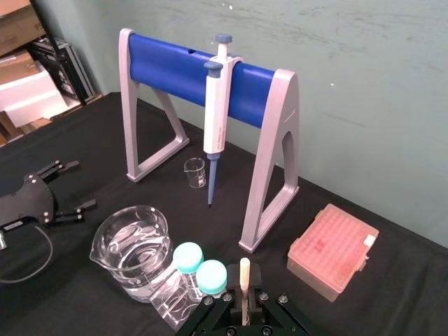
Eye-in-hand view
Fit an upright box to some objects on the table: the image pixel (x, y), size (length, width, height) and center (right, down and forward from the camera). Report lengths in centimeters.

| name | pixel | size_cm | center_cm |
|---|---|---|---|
| pink plastic box | [336, 246] | [11.6, 8.6, 5.4] | [15.9, 12.7, 40.7] |

